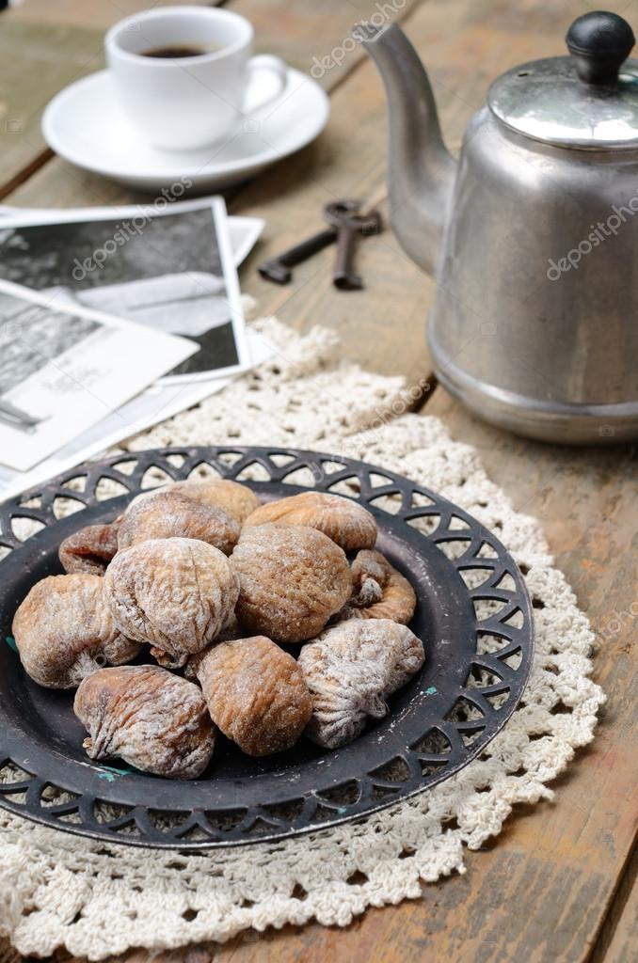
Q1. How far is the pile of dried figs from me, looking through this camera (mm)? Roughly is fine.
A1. Close to 518 mm.

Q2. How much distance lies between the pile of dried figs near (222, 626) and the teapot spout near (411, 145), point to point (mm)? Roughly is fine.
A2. Estimated: 236 mm.

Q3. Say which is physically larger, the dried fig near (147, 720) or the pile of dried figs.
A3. The pile of dried figs comes out bigger.

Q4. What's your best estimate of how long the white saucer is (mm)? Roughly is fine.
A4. I'd say 133 mm.

